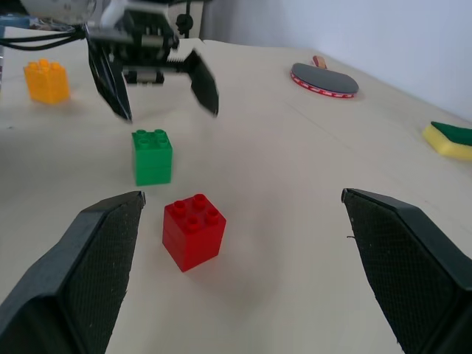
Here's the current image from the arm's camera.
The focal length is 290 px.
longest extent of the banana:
banana not visible
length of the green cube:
47 mm
